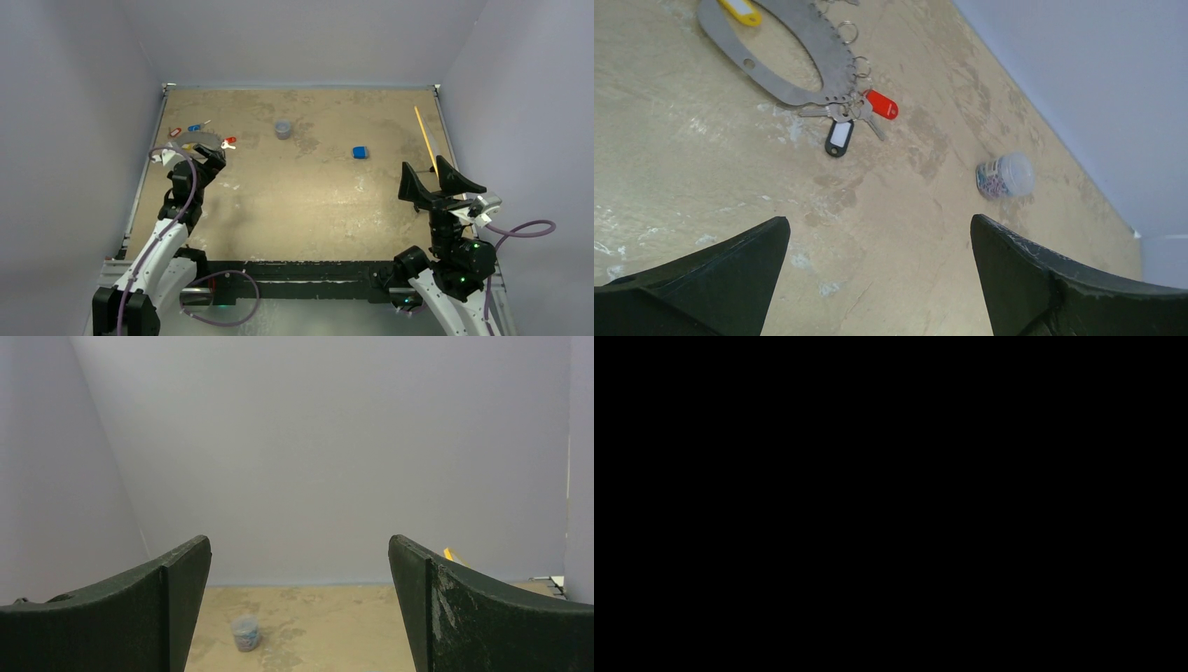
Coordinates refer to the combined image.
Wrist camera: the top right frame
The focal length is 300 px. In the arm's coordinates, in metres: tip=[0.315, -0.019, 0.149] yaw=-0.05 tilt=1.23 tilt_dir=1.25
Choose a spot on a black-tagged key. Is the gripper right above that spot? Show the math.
Black-tagged key: at (840, 135)
Spot straight below the gripper: (789, 240)
Error right in the picture ≈ 0.036 m
Error up in the picture ≈ 0.101 m
Picture right, in the arm's axes = (cos(yaw), sin(yaw)) = (cos(-0.05), sin(-0.05)) = (0.999, -0.050)
Picture up, in the arm's axes = (-sin(yaw), cos(yaw)) = (0.050, 0.999)
Move = error right × picture right + error up × picture up = 0.036 × (0.999, -0.050) + 0.101 × (0.050, 0.999) = (0.041, 0.099) m
Target = tip + move = (0.315, -0.019) + (0.041, 0.099) = (0.356, 0.080) m
Length of the move = √(0.041² + 0.099²) = 0.107 m
Lined up (within 0.02 m)? 0.107 ≥ 0.02, so no
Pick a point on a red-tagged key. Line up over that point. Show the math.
Red-tagged key: at (880, 105)
Spot straight below the gripper: (789, 240)
Error right in the picture ≈ 0.082 m
Error up in the picture ≈ 0.150 m
Picture right, in the arm's axes = (cos(yaw), sin(yaw)) = (cos(-0.05), sin(-0.05)) = (0.999, -0.050)
Picture up, in the arm's axes = (-sin(yaw), cos(yaw)) = (0.050, 0.999)
Move = error right × picture right + error up × picture up = 0.082 × (0.999, -0.050) + 0.150 × (0.050, 0.999) = (0.089, 0.146) m
Target = tip + move = (0.315, -0.019) + (0.089, 0.146) = (0.404, 0.127) m
Length of the move = √(0.089² + 0.146²) = 0.171 m
Lined up already (within 0.02 m)? 0.171 ≥ 0.02, so no
